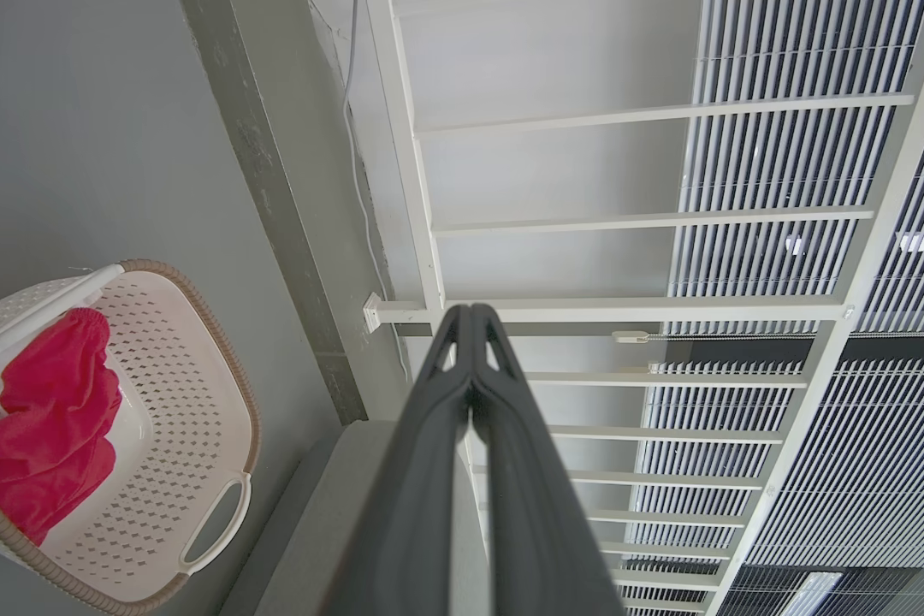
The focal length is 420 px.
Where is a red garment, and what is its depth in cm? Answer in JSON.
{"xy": [38, 456], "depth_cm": 29.0}
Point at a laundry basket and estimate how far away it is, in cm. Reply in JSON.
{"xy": [110, 554], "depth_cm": 38.7}
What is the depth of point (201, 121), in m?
0.60
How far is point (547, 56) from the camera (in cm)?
86.8
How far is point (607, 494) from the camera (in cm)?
126.1
